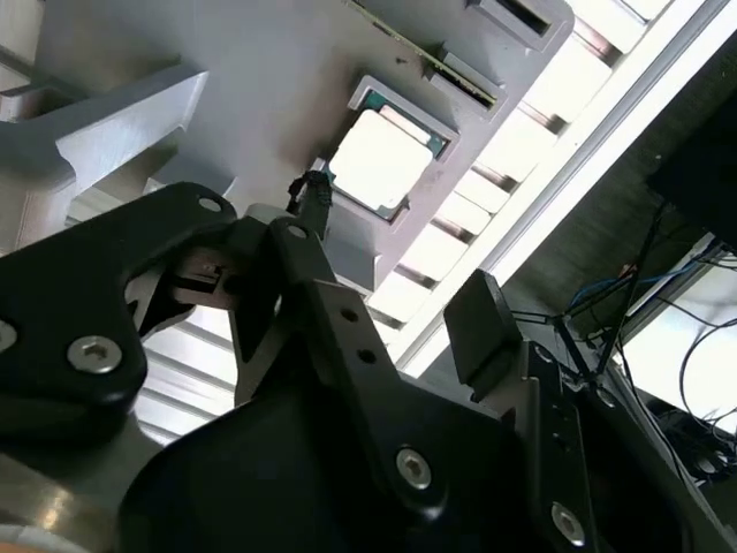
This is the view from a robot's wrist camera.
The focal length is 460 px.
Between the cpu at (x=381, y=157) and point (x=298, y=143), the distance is 5 centimeters.
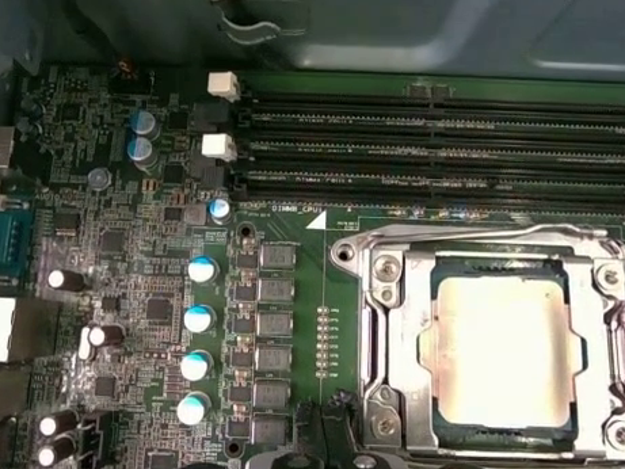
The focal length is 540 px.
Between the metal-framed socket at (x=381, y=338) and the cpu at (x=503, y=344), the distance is 4 centimeters.
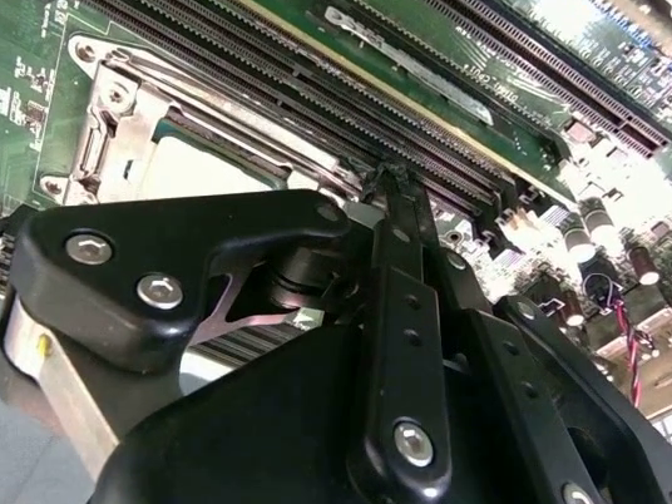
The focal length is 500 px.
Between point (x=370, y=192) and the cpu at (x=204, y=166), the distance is 5 centimeters.
